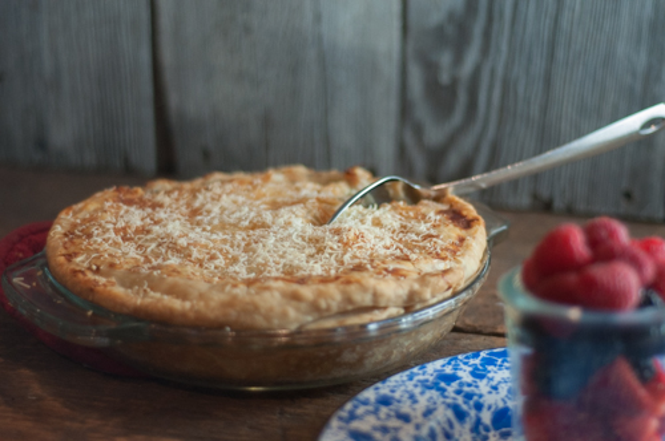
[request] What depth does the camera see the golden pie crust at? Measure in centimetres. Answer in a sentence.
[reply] Seen from the camera, the golden pie crust lies at a depth of 52.1 cm.
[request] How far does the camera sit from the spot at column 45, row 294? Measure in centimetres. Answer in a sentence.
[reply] The range from the camera to the spot at column 45, row 294 is 50.2 cm.
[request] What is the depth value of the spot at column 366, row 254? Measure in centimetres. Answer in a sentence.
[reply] The distance from the camera to the spot at column 366, row 254 is 51.8 cm.
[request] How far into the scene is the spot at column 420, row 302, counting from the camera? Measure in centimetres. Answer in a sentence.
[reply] The range from the camera to the spot at column 420, row 302 is 47.8 cm.
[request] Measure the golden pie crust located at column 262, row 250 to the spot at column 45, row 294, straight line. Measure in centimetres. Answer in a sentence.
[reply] From the golden pie crust located at column 262, row 250 to the spot at column 45, row 294 it is 11.7 cm.
